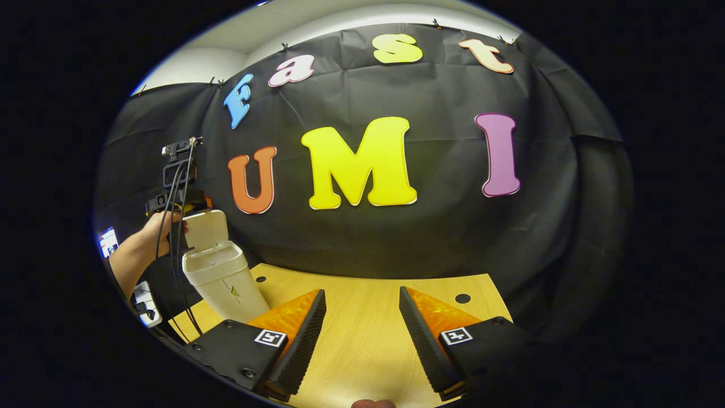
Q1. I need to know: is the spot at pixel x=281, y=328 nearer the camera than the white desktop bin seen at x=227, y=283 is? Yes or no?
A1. Yes

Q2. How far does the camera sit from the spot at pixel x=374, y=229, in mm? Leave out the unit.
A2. 588

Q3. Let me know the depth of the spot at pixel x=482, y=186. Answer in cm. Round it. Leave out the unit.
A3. 47

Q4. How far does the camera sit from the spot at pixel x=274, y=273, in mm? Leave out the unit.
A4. 738

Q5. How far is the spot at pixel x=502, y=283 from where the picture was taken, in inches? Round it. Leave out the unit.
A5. 23

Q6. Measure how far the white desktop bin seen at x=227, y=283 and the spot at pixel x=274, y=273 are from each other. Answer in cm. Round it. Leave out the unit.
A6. 42

